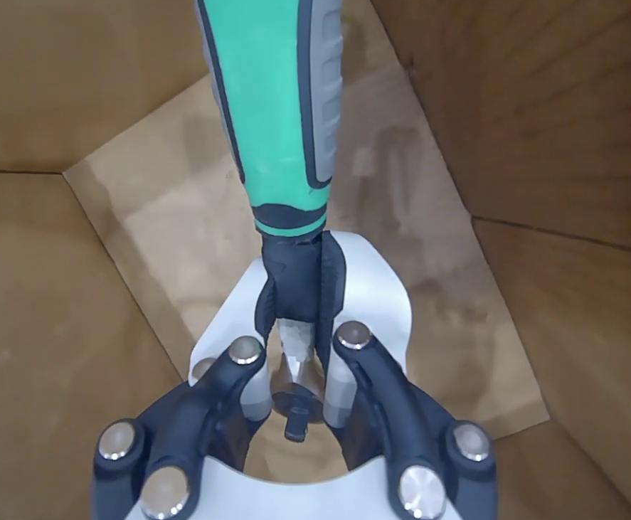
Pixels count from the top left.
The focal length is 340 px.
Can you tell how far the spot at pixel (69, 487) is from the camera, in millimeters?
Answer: Roughly 160 millimeters from the viewpoint.
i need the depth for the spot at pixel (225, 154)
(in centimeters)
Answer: Looks like 20.4 centimeters.
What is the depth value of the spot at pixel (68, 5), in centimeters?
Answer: About 9.9 centimeters.
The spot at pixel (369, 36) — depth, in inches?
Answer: It's 7.1 inches away.
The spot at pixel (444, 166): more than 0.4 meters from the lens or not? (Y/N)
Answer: N
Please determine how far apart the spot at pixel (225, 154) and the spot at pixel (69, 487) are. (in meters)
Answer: 0.187 meters or so.
